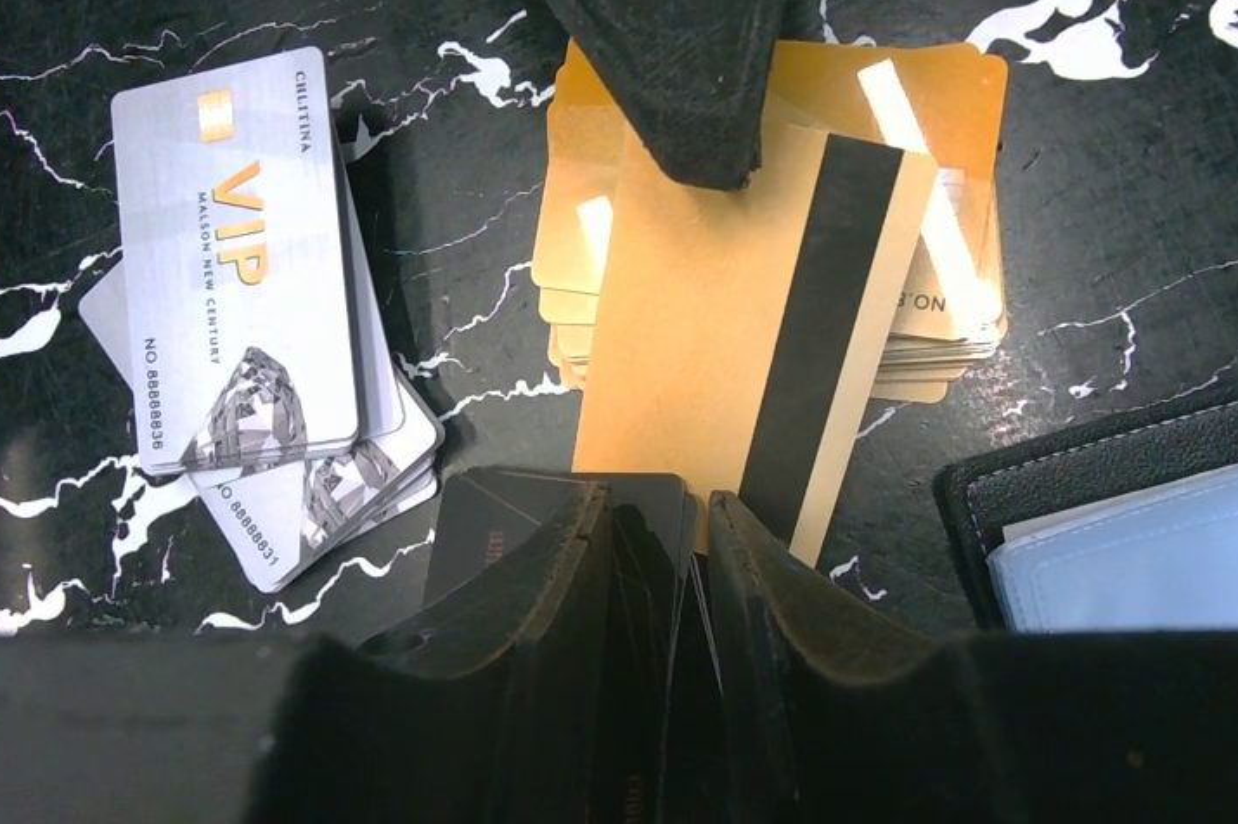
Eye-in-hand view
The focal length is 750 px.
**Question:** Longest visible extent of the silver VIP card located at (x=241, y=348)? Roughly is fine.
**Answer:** 3 inches

